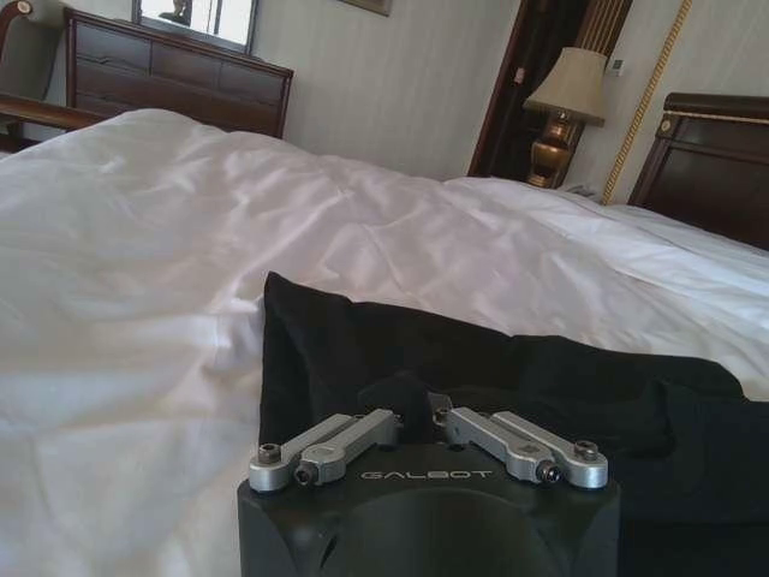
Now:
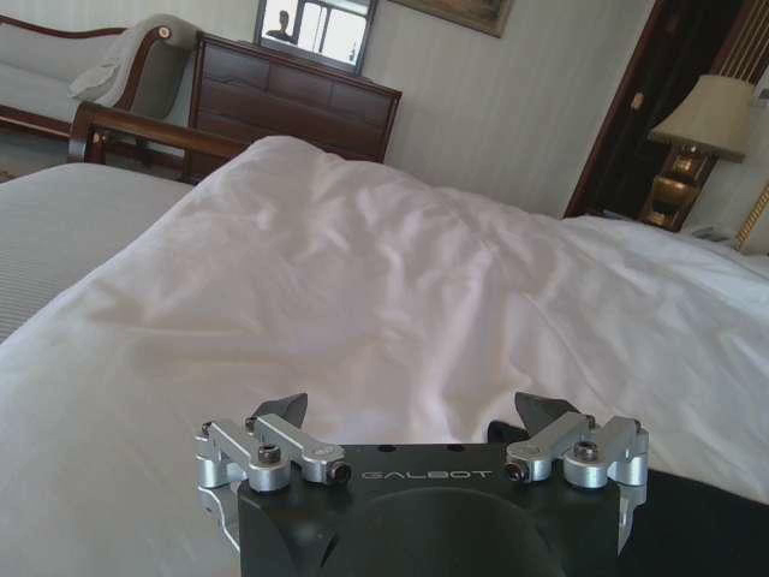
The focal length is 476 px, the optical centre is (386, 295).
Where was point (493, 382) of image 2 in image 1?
[300, 275]
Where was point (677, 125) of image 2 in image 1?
[545, 94]
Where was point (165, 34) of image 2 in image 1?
[25, 9]
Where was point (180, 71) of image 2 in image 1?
[51, 51]
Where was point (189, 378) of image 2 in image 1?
out of view
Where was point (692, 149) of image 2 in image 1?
[562, 116]
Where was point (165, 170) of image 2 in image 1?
hidden
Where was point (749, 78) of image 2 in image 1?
[603, 51]
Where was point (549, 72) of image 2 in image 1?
[438, 49]
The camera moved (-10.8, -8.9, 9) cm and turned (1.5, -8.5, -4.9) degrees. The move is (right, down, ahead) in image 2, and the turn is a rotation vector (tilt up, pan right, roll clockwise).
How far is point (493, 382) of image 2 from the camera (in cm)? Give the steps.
Same point in image 1: (300, 275)
Lens distortion: small
With the camera's turn undone = (300, 275) rotated by (-1.5, 8.5, 4.9) degrees = (373, 284)
Shift in x = 373 - 493 = -120 px
Pixels from centre = 373 - 386 = -13 px
Depth = (focal length * move right - pixels from centre * move ahead) / shift = (476 * (-10.8) - (-13) * 9) / (-120) = (-5140.8 - (-117)) / (-120) = -5023.8 / (-120) = 41.9 cm
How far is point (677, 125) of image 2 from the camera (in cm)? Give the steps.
Same point in image 1: (545, 94)
Lens distortion: small
With the camera's turn undone = (545, 94) rotated by (-1.5, 8.5, 4.9) degrees = (643, 114)
Shift in x = 643 - 677 = -34 px
Pixels from centre = 643 - 386 = 257 px
Depth = (focal length * move right - pixels from centre * move ahead) / shift = (476 * (-10.8) - 257 * 9) / (-34) = (-5140.8 - 2313) / (-34) = -7453.8 / (-34) = 219.2 cm
